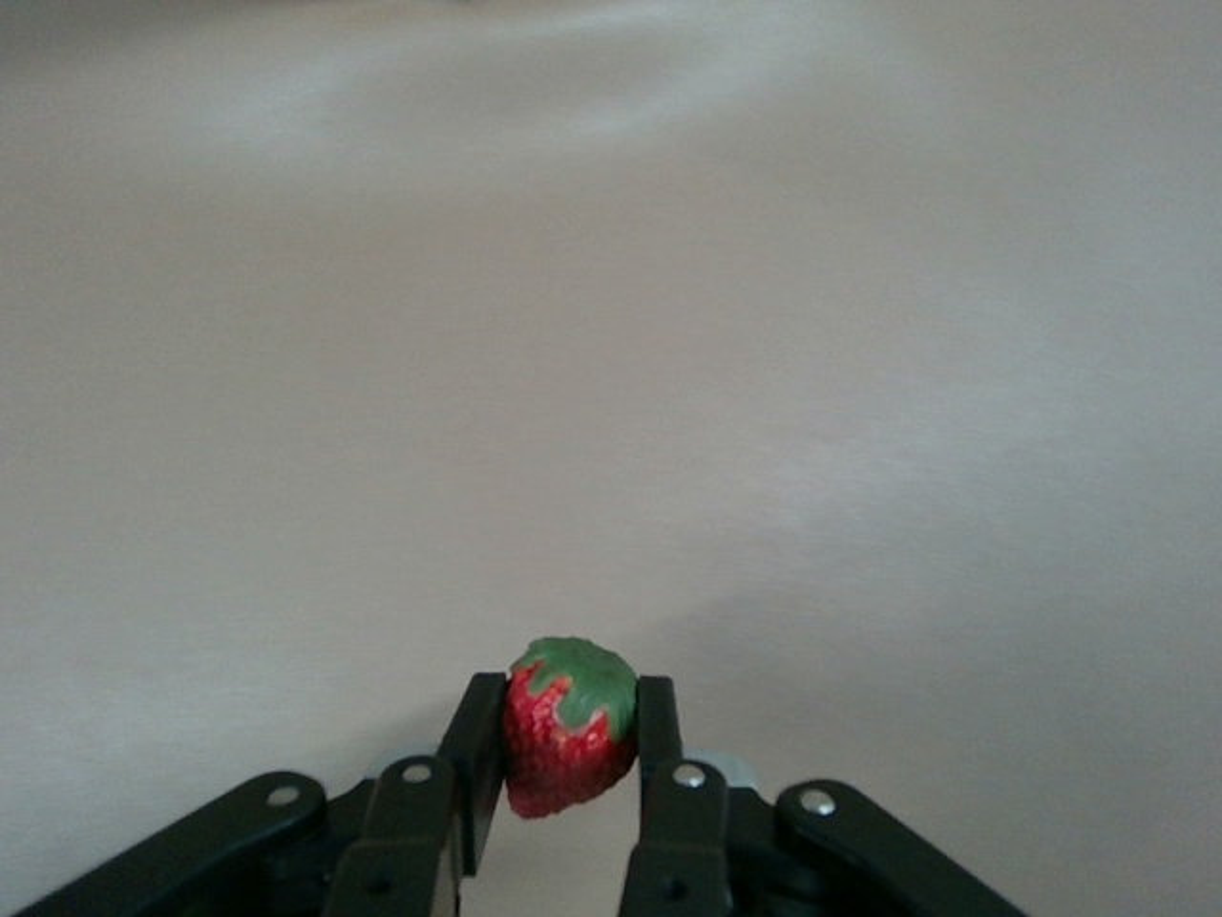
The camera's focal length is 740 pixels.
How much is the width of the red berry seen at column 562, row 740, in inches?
Around 1.0 in, I'd say.
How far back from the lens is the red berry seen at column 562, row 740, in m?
About 0.137 m.
